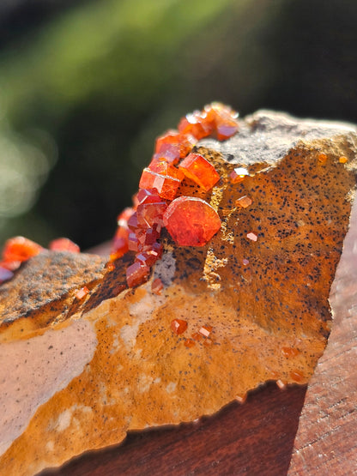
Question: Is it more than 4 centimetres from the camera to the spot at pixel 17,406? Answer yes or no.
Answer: yes

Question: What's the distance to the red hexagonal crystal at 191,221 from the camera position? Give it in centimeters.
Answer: 6.9 centimetres

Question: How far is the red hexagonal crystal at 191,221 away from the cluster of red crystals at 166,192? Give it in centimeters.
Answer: 0.5 centimetres

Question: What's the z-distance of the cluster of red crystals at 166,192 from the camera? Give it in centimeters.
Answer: 7.2 centimetres

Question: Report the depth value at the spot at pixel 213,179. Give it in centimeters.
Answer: 7.3 centimetres

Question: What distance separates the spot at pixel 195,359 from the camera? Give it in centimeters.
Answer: 7.5 centimetres

